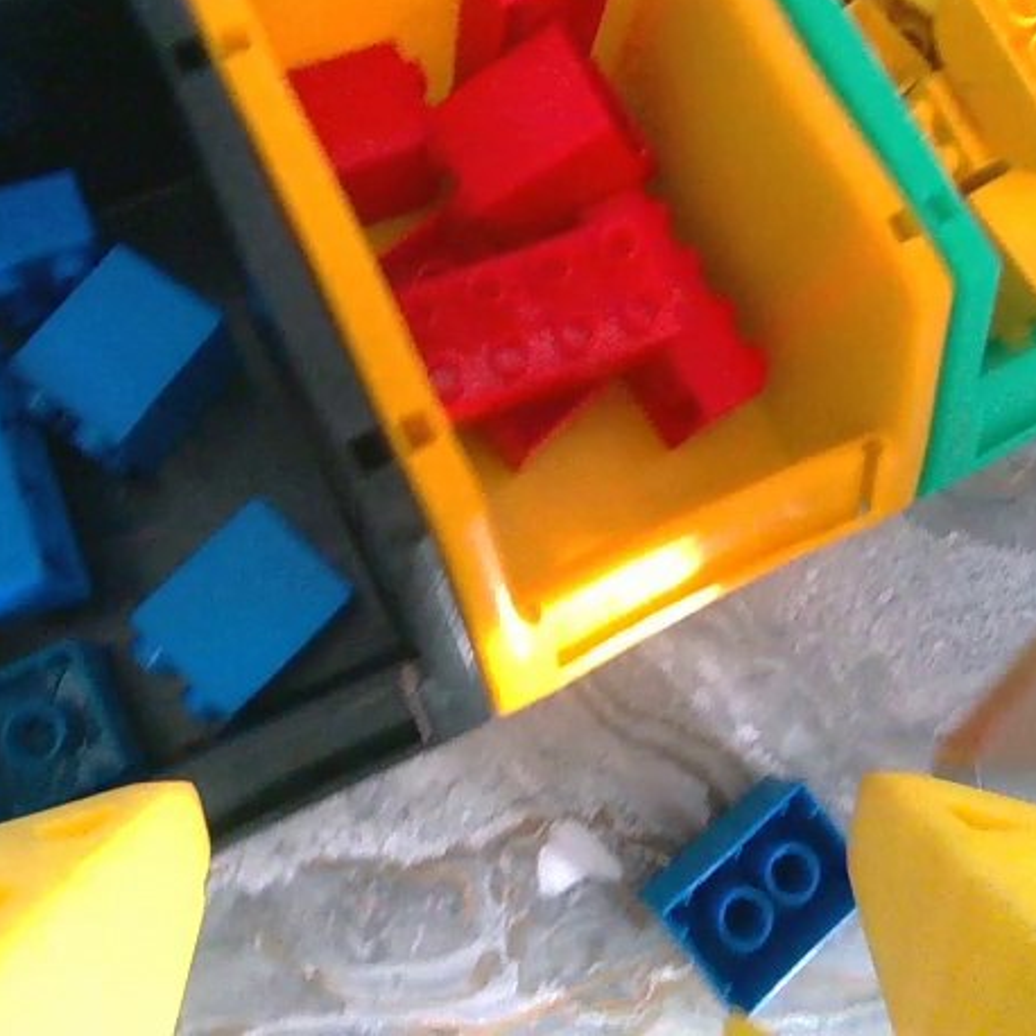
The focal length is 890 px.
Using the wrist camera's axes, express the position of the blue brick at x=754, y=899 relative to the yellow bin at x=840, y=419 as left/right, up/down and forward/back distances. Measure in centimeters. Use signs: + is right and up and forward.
[-2.6, -11.6, -1.5]
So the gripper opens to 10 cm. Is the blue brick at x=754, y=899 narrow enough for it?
yes
